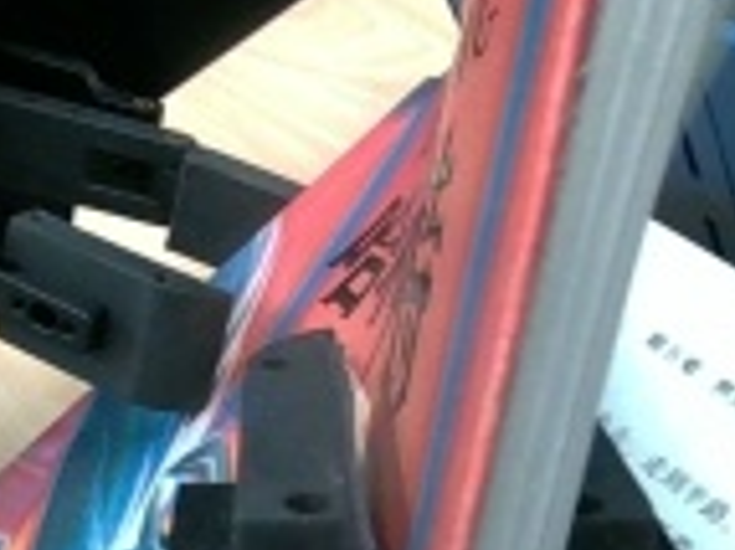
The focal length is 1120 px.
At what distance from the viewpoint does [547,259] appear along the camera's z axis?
6.8 centimetres

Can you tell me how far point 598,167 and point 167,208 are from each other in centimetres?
19.2

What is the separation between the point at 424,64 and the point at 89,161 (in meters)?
0.211

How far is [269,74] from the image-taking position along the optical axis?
491 mm

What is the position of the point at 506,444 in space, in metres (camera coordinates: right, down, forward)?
(0.008, 0.010, 0.069)

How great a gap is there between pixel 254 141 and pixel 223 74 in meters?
0.074

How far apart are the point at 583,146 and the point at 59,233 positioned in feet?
0.445

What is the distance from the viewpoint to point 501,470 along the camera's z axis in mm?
69

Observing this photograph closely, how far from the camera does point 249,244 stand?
22.6cm

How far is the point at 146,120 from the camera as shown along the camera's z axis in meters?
0.267

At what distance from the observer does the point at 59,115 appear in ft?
0.802

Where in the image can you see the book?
[521, 131]

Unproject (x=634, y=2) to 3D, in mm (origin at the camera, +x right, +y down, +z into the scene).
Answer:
(15, -16, 67)

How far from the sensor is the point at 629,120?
2.69 inches

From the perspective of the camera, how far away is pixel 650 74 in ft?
0.222
